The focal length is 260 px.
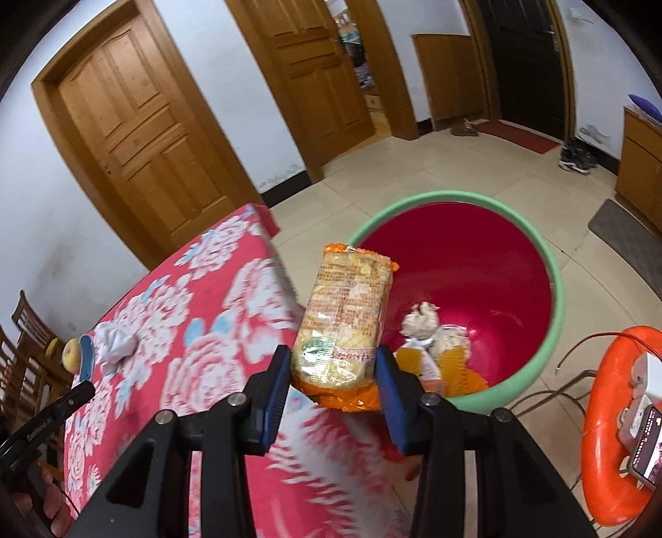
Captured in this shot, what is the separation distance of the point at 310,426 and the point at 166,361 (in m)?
0.19

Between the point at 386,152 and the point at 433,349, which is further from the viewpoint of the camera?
the point at 386,152

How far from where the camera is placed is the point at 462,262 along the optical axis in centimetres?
31.7

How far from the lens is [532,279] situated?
20.4 centimetres

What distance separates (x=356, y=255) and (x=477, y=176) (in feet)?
4.66

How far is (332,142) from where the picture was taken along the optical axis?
5.903 feet

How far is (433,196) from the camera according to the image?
266 mm

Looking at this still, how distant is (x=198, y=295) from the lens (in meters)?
0.29

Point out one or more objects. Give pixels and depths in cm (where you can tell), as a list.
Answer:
- snack packet [346, 319]: 12.3 cm
- bin [550, 264]

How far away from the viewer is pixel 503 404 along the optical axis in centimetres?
12.9

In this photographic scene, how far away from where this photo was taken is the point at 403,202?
284mm

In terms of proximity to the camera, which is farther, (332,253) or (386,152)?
(386,152)

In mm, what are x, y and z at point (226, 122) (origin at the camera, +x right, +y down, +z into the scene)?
(-619, -974, 1168)

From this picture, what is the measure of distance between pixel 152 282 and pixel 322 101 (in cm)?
186.1

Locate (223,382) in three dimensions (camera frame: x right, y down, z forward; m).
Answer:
(-0.093, 0.080, 0.192)

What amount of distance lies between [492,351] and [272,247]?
1.233 ft

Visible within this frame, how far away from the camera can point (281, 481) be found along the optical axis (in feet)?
0.41
